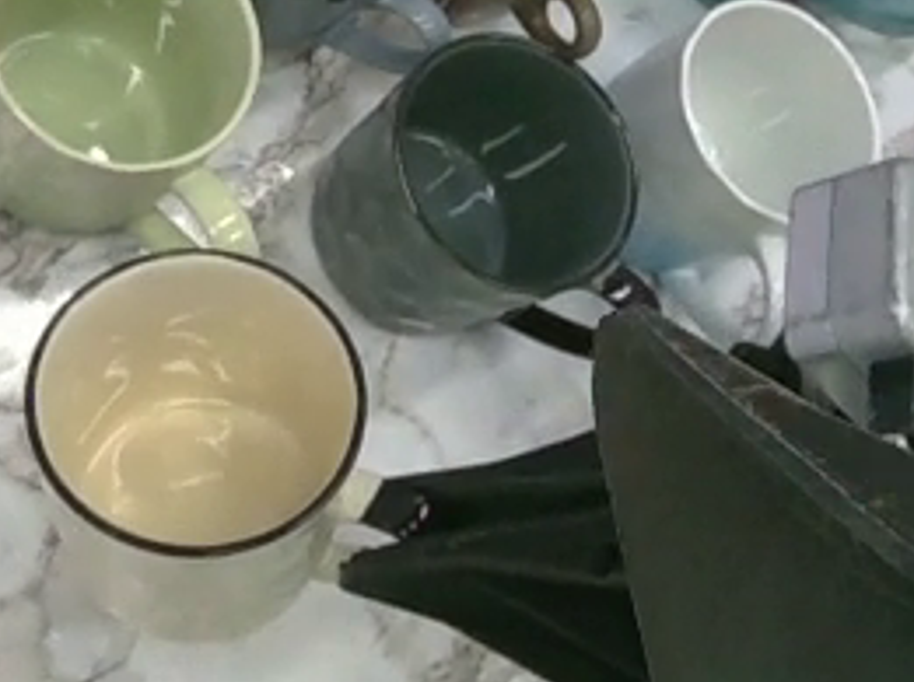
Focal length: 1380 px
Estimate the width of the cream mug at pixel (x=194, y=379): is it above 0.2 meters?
no

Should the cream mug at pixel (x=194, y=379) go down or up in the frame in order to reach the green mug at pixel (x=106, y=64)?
up

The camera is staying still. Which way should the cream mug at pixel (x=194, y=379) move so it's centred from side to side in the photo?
right

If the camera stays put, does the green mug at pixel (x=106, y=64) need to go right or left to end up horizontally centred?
right

